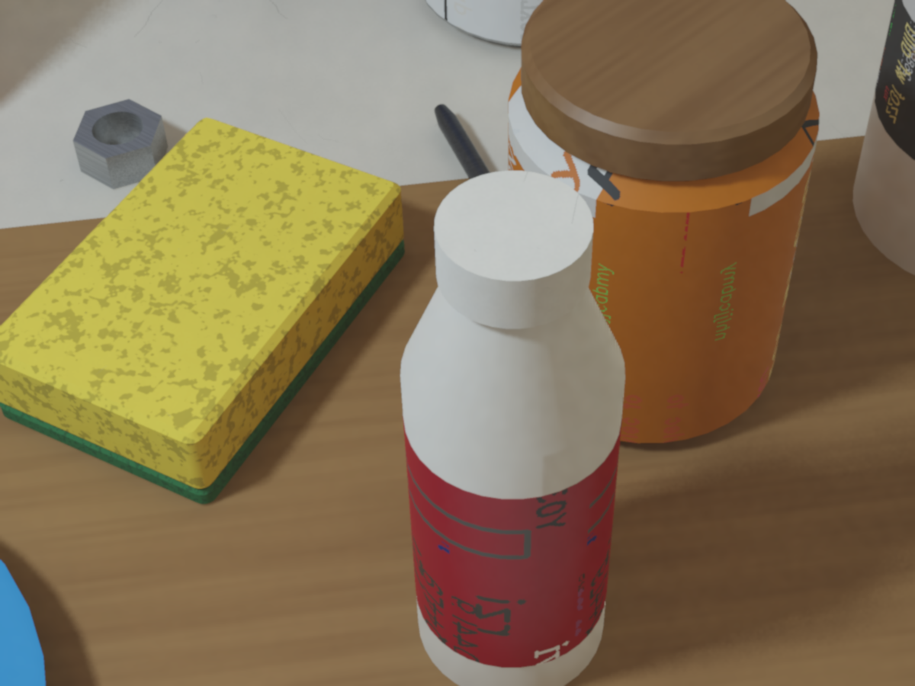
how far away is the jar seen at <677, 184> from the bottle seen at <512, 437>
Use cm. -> 8.6 cm.
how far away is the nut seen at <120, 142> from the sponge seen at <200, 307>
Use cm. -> 11.7 cm.
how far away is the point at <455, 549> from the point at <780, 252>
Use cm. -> 11.7 cm.
